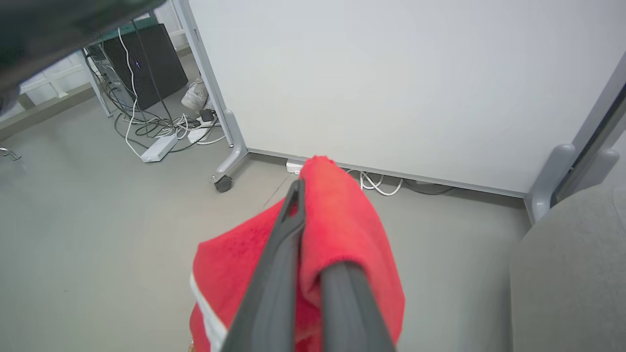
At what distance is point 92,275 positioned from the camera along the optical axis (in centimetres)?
68.1

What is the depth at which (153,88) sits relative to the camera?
164.3 centimetres

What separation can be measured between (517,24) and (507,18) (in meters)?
0.020

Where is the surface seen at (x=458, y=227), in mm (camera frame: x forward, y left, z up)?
(638, -403, -142)

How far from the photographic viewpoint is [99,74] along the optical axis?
1.487 metres

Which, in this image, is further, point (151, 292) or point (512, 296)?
point (151, 292)

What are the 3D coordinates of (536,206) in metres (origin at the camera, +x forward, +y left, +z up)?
(0.572, -0.564, -0.078)

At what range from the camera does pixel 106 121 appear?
1.598 m

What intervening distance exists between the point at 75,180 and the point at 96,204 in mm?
312

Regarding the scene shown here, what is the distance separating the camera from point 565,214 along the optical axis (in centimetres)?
32.7

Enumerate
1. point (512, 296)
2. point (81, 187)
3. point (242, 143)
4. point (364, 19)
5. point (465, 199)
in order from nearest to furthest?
1. point (512, 296)
2. point (364, 19)
3. point (465, 199)
4. point (242, 143)
5. point (81, 187)

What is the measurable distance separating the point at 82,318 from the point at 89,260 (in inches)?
7.84

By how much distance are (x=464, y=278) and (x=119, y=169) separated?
55.01 inches

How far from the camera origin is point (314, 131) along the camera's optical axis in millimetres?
747

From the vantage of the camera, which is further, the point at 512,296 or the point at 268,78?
the point at 268,78

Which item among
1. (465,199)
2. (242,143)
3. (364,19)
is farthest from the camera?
(242,143)

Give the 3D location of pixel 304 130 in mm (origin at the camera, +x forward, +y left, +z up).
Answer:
(762, 19, 142)

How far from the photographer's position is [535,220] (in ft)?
1.802

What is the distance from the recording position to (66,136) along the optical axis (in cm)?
151.4

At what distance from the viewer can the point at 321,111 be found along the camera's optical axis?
0.691 meters

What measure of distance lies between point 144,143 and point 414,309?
1.406m

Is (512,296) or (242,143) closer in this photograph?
(512,296)

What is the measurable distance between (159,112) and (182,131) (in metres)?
0.444
